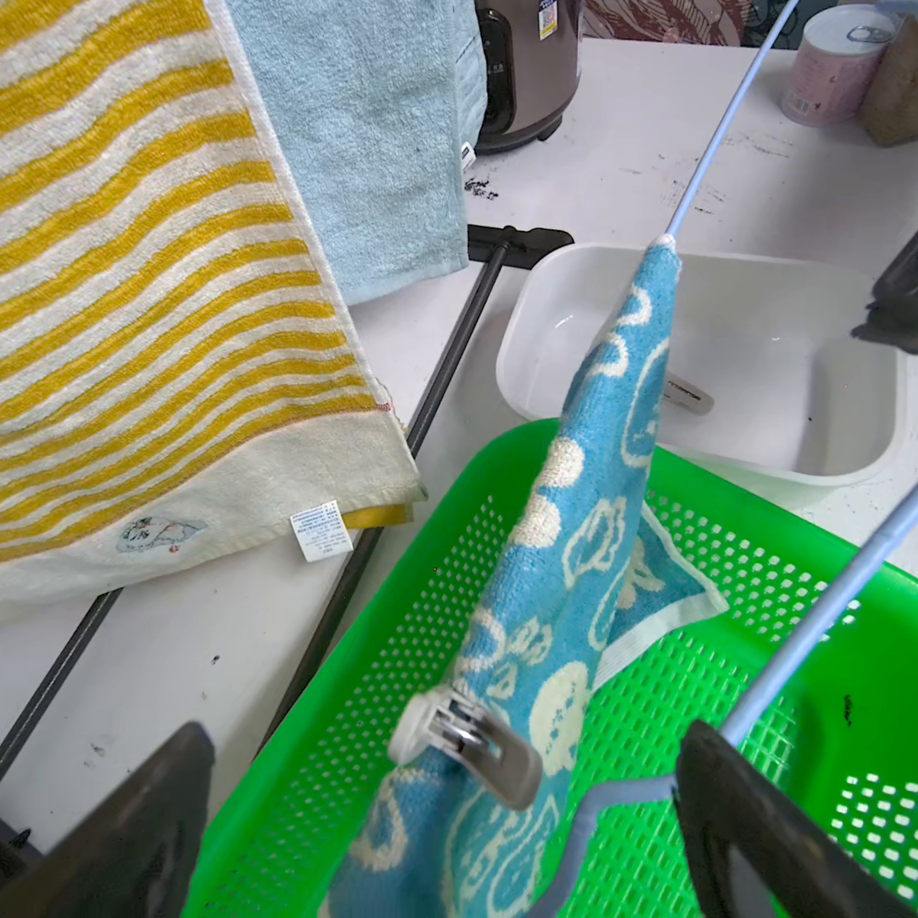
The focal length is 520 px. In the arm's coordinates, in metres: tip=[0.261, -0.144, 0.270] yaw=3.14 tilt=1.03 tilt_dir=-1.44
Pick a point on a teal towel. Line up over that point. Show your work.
Teal towel: pixel (369, 74)
Spot straight below the gripper: (481, 753)
Error right in the image ≈ -0.053 m
Error up in the image ≈ 0.349 m
Image right, in the arm's axes = (cos(yaw), sin(yaw)) = (cos(3.14), sin(3.14)) = (-1.000, 0.002)
Image up, in the arm's axes = (-sin(yaw), cos(yaw)) = (-0.002, -1.000)
Move = error right × image right + error up × image up = -0.053 × (-1.000, 0.002) + 0.349 × (-0.002, -1.000) = (0.052, -0.349) m
Goal = tip + move = (0.261, -0.144) + (0.052, -0.349) = (0.313, -0.493) m
Length of the move = √(0.052² + (-0.349)²) = 0.353 m
Lined up to begin with (within 0.02 m)? 0.353 ≥ 0.02, so no
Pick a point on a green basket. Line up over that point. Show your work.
Green basket: pixel (895, 740)
Spot straight below the gripper: (481, 753)
Error right in the image ≈ 0.173 m
Error up in the image ≈ 0.008 m
Image right, in the arm's axes = (cos(yaw), sin(yaw)) = (cos(3.14), sin(3.14)) = (-1.000, 0.002)
Image up, in the arm's axes = (-sin(yaw), cos(yaw)) = (-0.002, -1.000)
Move = error right × image right + error up × image up = 0.173 × (-1.000, 0.002) + 0.008 × (-0.002, -1.000) = (-0.173, -0.008) m
Goal = tip + move = (0.261, -0.144) + (-0.173, -0.008) = (0.088, -0.152) m
Length of the move = √((-0.173)² + (-0.008)²) = 0.173 m
Lined up to begin with (within 0.02 m)? 0.173 ≥ 0.02, so no
